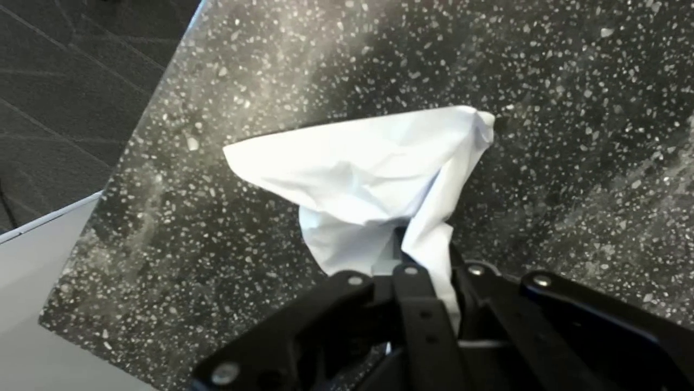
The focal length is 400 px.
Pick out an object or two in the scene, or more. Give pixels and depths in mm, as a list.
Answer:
- white paper wad (357,174): 160 mm

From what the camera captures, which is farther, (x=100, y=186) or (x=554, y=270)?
(x=100, y=186)

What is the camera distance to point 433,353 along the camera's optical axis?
0.272ft

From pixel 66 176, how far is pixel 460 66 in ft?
4.149

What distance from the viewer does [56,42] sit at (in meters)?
1.006

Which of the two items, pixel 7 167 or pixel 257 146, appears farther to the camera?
pixel 7 167

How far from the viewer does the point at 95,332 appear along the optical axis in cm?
20.2

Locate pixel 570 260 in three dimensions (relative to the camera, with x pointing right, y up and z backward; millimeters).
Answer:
(101, -29, -181)

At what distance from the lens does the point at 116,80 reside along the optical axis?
1027 millimetres

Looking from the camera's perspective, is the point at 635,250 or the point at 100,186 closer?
the point at 635,250

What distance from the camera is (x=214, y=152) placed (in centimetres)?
17.2

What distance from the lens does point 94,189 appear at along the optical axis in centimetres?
111.9

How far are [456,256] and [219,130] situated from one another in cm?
10.9

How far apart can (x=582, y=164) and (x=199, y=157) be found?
0.164 m

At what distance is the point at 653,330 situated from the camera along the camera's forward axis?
9.8 cm

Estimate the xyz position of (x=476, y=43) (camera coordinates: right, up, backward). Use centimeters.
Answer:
(5.0, 6.1, -15.5)

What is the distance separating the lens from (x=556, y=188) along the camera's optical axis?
0.563 feet

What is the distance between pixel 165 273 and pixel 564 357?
171mm
